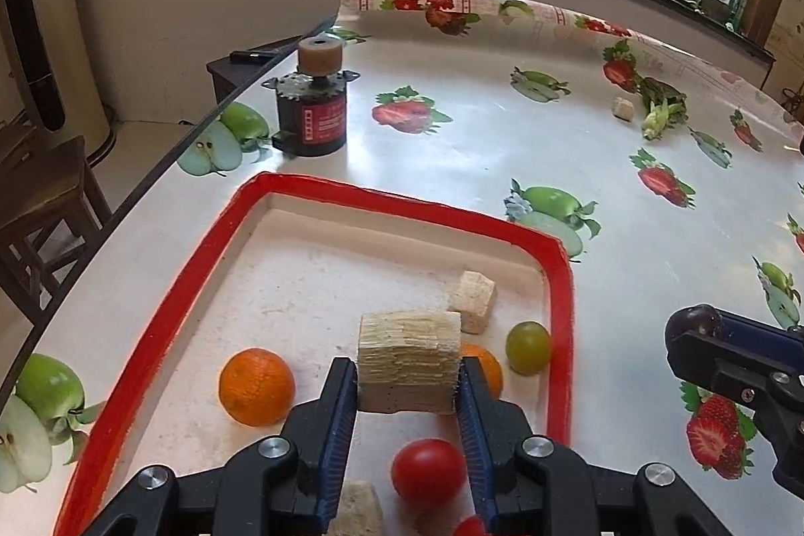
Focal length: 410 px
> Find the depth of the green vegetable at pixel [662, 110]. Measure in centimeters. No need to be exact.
Estimated at 41cm.
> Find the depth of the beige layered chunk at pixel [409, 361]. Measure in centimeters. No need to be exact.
Estimated at 11cm.
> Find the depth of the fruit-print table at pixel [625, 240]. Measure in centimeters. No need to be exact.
Estimated at 29cm.
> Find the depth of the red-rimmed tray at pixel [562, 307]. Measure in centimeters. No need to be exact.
Estimated at 22cm.
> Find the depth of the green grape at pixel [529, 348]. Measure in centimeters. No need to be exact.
Estimated at 20cm.
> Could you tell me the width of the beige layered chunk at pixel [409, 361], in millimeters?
Something like 27mm.
